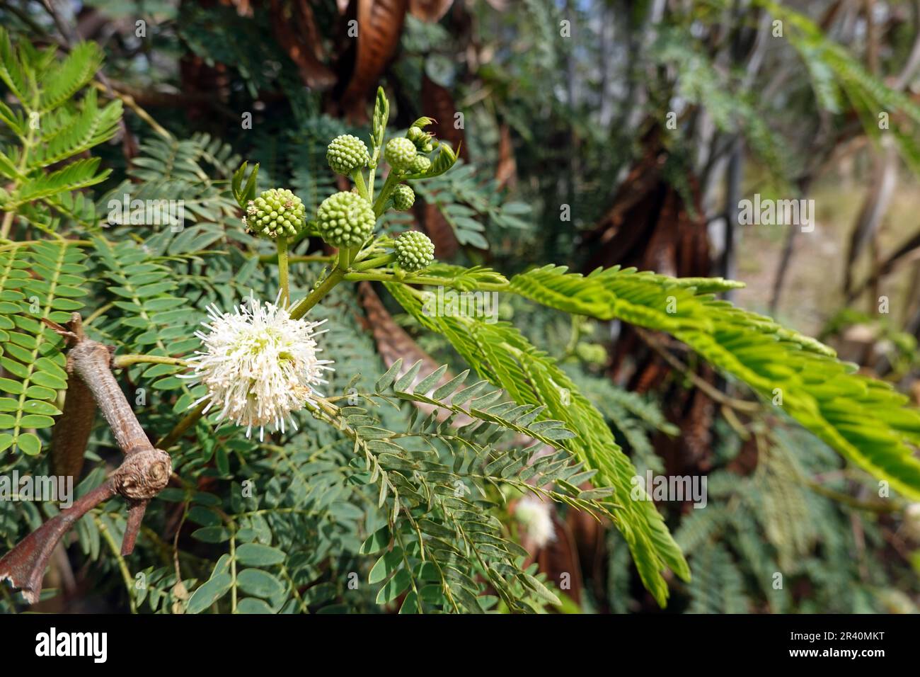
From where the picture was taken, the white puffball flower located at (257, 364) is about 4in away.
